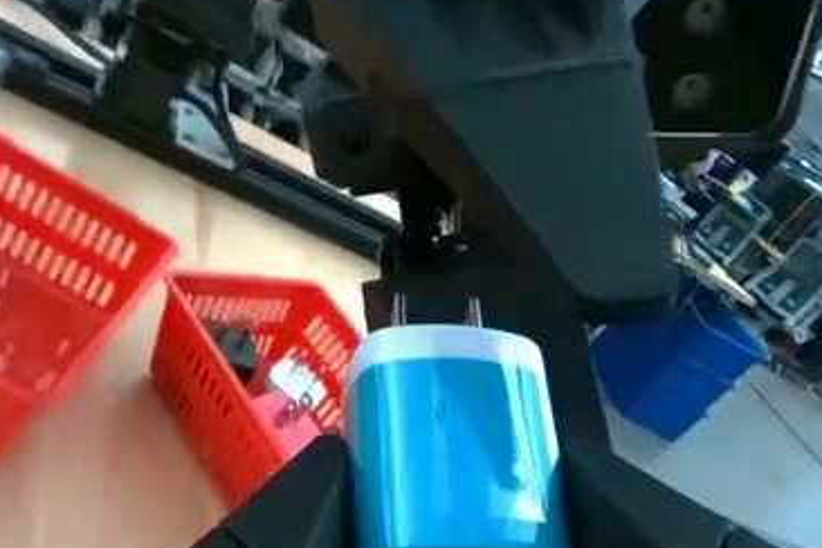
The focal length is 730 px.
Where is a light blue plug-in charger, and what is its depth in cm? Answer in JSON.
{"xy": [452, 472], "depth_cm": 8.9}
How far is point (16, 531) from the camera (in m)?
0.269
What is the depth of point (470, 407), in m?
0.094
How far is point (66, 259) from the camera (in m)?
0.378
